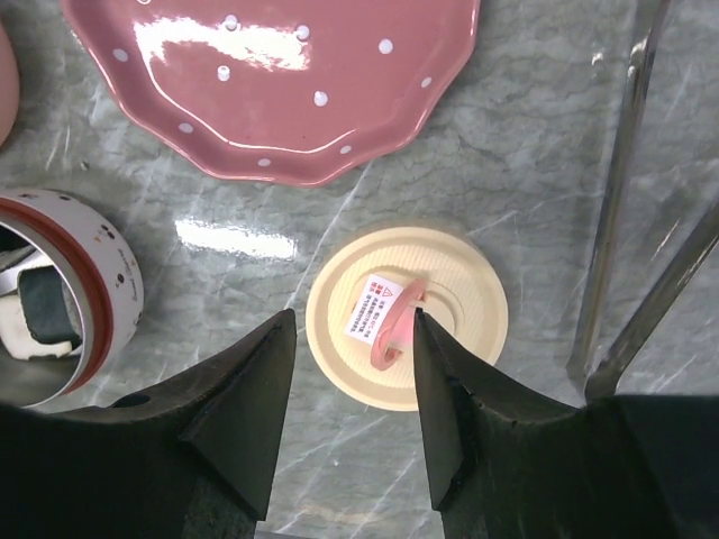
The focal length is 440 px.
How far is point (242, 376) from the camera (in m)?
0.092
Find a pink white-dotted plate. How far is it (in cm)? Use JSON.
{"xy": [288, 92], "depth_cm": 22.6}
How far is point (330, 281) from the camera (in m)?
0.249
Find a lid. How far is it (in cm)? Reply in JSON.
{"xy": [398, 270], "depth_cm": 24.6}
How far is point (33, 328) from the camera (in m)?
0.223
